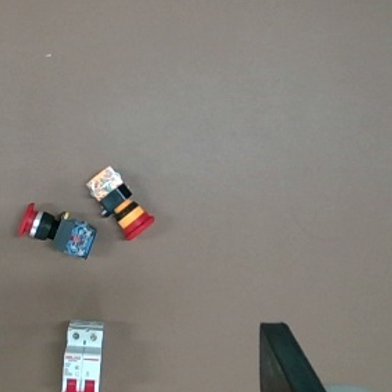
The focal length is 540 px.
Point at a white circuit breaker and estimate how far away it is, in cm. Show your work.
Pixel: (85, 363)
Edge pixels: (62, 363), (101, 365)
Size in pixels = sqrt((101 - 62)**2 + (365 - 363)**2) = 39 px
Actual size ~ 3.7 cm
Distance = focal length * actual size / size in pixels = 540 * 3.7 / 39 = 51.2 cm
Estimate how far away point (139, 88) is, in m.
0.597
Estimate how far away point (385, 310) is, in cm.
59.2
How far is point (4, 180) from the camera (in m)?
0.586
